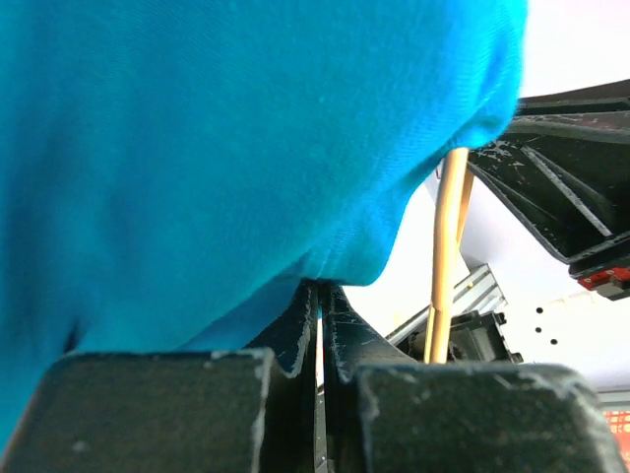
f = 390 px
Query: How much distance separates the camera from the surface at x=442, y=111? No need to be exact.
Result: The z-distance from the camera to the surface at x=442, y=111 is 0.08 meters.
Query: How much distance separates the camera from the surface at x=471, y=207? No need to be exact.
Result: The z-distance from the camera to the surface at x=471, y=207 is 0.75 meters.
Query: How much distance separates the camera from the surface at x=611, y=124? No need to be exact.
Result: The z-distance from the camera to the surface at x=611, y=124 is 0.13 meters.
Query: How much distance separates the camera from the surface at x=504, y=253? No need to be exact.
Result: The z-distance from the camera to the surface at x=504, y=253 is 0.76 meters.
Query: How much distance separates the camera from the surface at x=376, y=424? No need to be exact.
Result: The z-distance from the camera to the surface at x=376, y=424 is 0.03 meters.
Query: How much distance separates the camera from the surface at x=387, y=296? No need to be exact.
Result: The z-distance from the camera to the surface at x=387, y=296 is 0.58 meters.
